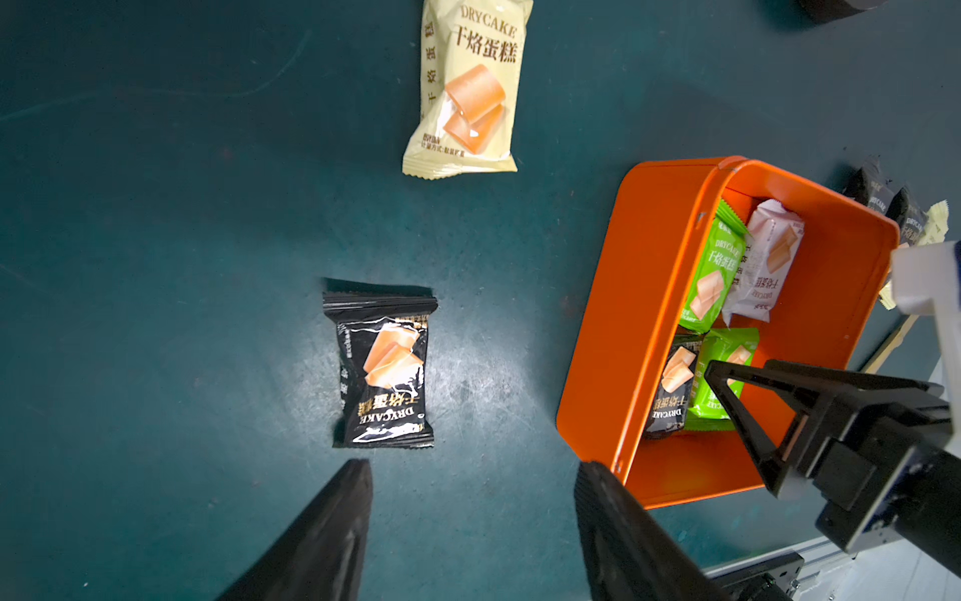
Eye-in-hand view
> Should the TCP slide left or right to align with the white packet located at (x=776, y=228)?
right
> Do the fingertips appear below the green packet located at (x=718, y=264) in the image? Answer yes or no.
yes
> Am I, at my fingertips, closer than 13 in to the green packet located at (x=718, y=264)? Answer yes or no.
yes
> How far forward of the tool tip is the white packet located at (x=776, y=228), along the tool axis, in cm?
16.0 cm
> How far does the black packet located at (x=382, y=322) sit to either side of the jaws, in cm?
left: 4.4 cm
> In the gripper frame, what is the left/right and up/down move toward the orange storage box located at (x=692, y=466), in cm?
right: 15.3 cm and down: 12.2 cm
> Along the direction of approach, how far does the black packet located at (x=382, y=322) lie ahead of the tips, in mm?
71 mm
